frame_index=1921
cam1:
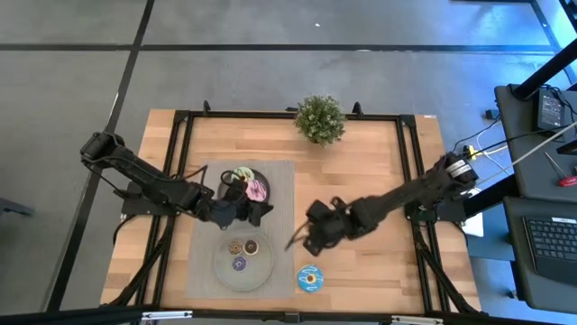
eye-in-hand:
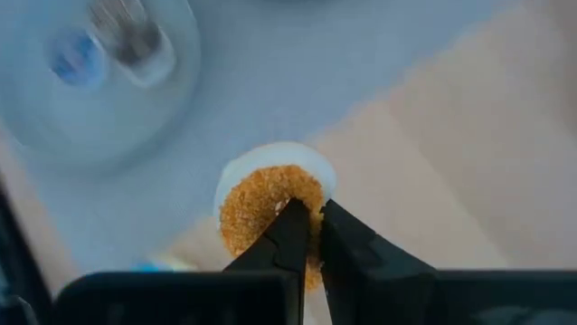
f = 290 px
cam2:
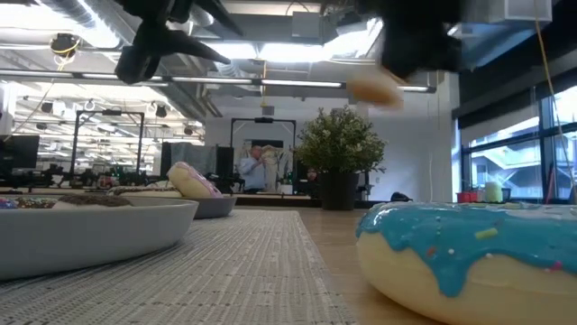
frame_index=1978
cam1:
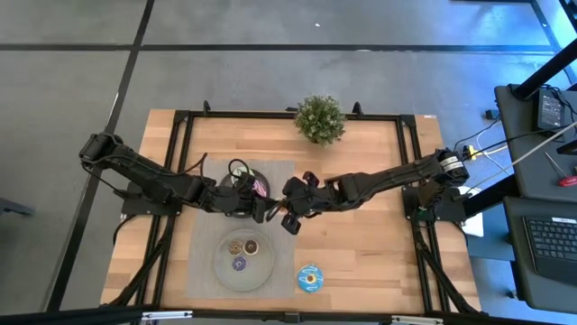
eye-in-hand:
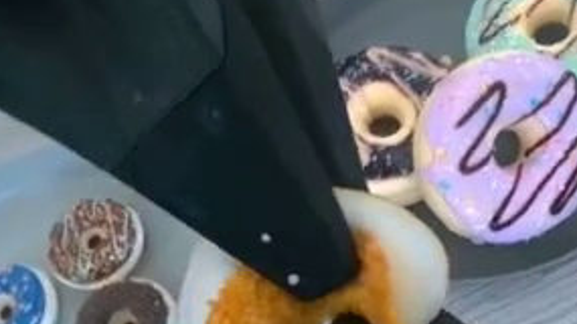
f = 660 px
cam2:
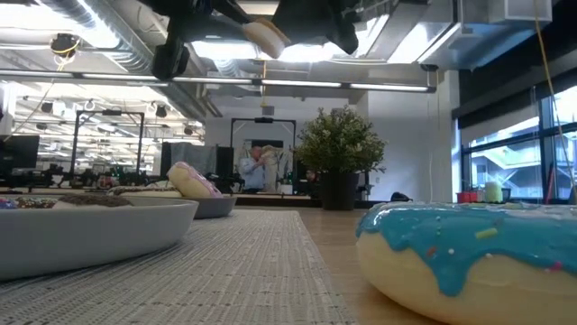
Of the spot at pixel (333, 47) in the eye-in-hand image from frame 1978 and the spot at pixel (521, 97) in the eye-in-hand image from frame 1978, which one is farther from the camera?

The spot at pixel (333, 47) in the eye-in-hand image from frame 1978.

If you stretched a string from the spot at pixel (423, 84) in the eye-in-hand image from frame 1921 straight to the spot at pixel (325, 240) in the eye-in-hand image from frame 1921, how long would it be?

Roughly 19.4 cm.

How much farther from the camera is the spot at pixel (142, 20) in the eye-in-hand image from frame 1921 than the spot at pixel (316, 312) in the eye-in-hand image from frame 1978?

16.8 cm.

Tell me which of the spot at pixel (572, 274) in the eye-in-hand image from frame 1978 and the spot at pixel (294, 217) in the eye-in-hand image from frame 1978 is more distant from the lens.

The spot at pixel (572, 274) in the eye-in-hand image from frame 1978.

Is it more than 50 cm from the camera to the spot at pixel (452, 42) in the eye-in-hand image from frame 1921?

No.

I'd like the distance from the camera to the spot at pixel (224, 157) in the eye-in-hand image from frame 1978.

Roughly 9.4 cm.

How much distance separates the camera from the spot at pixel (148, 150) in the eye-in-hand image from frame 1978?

Roughly 9.7 cm.

